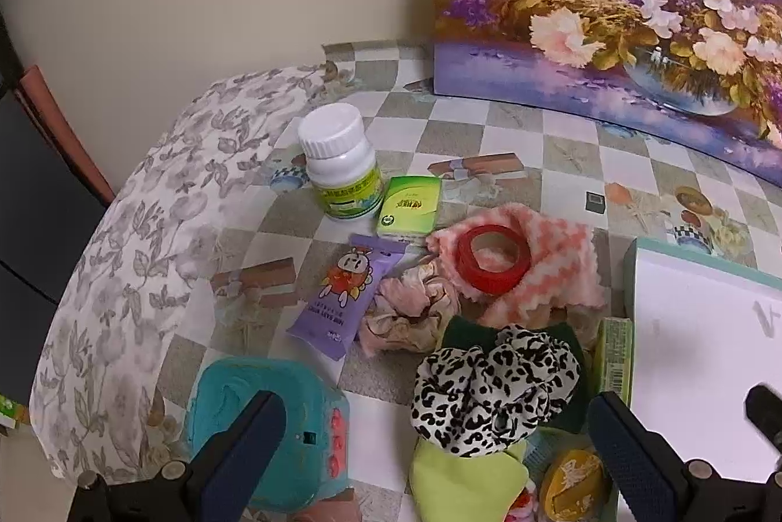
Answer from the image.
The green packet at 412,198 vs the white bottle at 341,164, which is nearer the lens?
The white bottle.
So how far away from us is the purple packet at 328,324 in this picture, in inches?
9.9 inches.
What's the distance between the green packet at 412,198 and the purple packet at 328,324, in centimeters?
12.9 centimeters.
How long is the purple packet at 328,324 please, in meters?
0.101 meters.
